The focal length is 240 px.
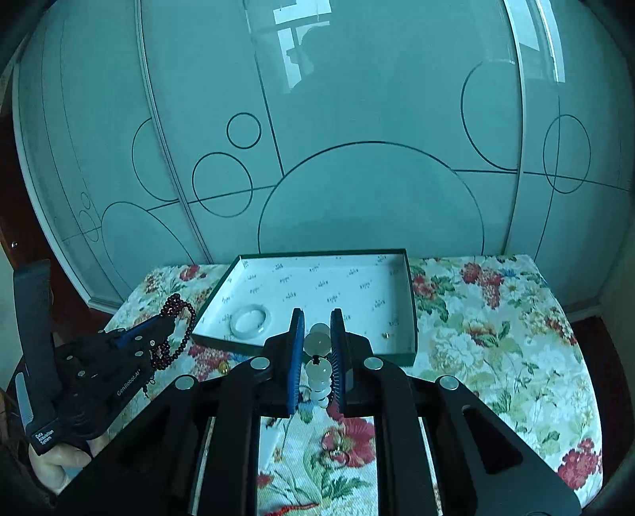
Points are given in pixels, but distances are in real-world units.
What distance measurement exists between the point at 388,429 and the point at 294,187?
0.440 meters

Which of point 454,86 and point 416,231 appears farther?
point 416,231

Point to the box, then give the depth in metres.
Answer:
(411,302), 0.321 metres

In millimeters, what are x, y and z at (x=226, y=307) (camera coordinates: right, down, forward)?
(-168, 94, 418)

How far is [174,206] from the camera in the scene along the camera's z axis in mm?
522

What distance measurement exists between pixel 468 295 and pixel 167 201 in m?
0.674

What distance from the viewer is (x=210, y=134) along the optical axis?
1.326ft

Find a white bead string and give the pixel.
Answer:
[318,357]

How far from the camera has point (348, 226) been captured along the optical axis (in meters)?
0.477

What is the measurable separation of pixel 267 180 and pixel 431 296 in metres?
0.360

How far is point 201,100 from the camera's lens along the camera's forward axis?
1.185ft

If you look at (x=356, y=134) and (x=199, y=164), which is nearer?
(x=356, y=134)

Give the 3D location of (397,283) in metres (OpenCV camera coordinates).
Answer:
(0.132, 0.045, 0.392)

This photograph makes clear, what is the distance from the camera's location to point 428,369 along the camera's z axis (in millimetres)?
260

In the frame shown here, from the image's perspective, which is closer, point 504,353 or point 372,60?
point 504,353

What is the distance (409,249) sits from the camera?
0.479 meters

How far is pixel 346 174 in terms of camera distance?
0.417 meters

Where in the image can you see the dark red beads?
[179, 318]

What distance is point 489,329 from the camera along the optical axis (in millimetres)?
277

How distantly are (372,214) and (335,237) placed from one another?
0.299 feet

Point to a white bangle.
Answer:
[251, 320]
